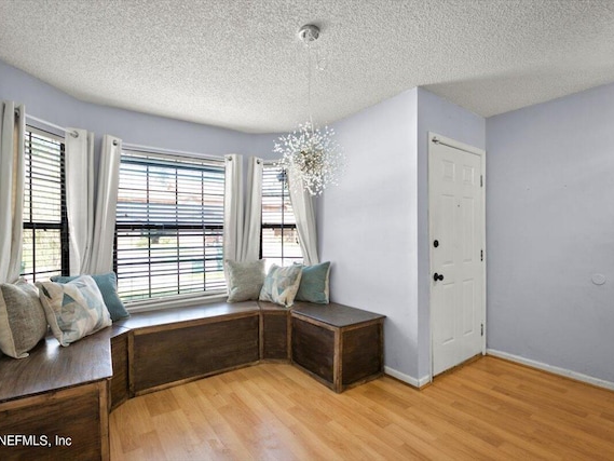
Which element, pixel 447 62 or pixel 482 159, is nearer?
pixel 447 62

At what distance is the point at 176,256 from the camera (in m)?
3.43

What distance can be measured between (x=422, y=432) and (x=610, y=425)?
131 cm

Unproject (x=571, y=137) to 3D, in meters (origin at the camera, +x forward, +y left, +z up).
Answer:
(2.96, -2.42, 0.85)

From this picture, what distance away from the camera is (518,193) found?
329 centimetres

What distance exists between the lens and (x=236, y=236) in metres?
3.68

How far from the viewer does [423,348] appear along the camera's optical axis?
2786 mm

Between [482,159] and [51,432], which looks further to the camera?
[482,159]

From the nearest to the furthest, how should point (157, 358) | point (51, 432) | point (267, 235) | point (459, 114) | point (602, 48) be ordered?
point (51, 432) → point (602, 48) → point (157, 358) → point (459, 114) → point (267, 235)

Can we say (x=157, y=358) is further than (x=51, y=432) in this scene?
Yes

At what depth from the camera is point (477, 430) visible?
2178mm

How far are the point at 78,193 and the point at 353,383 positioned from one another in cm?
294

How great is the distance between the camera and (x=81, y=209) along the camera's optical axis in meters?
2.74

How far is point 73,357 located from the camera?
1.95 meters

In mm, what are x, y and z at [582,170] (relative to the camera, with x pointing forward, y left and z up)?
(2889, -2457, 540)

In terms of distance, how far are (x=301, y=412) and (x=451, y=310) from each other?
1.72 m

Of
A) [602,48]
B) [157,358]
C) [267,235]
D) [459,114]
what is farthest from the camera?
[267,235]

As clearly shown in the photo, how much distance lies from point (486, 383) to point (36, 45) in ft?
14.1

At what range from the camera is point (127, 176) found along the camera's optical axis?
3.17 meters

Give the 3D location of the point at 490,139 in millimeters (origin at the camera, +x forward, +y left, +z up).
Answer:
(3510, -2004, 993)

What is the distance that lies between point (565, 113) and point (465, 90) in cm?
102

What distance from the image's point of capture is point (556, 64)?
7.84ft

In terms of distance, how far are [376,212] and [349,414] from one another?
1.75m
